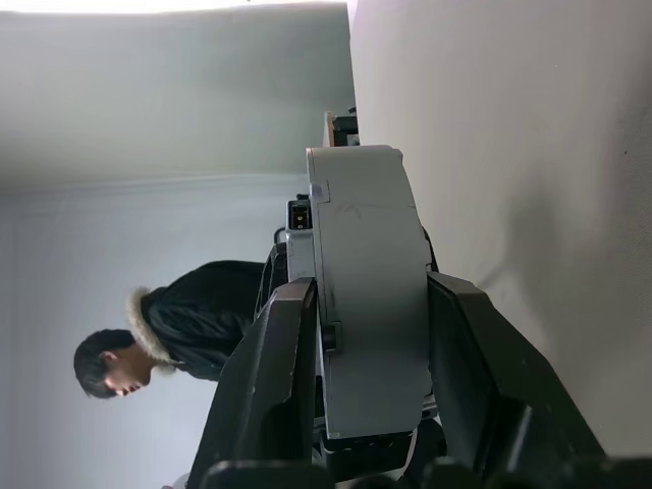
What distance is point <348, 253> from the camera at? Give it in centimeters. A rough figure will do. Use a full sentence.

The camera is separated from point <348, 253> by 9 cm.

Could you work out the distance between point <644, 154> and point <502, 218>? Give it in centimeters. A rough figure will do. Use a full sentence.

Point <644, 154> and point <502, 218> sit about 9 cm from each other.

Depth comparison between point <447, 17> and point <333, 394>: which is farther? Use a full sentence.

Given point <447, 17> and point <333, 394>, the farther one from the lens is point <447, 17>.

Tell which is farther away: point <644, 154> or point <502, 218>. Use a full sentence.

Of the two, point <644, 154> and point <502, 218>, the farther is point <502, 218>.

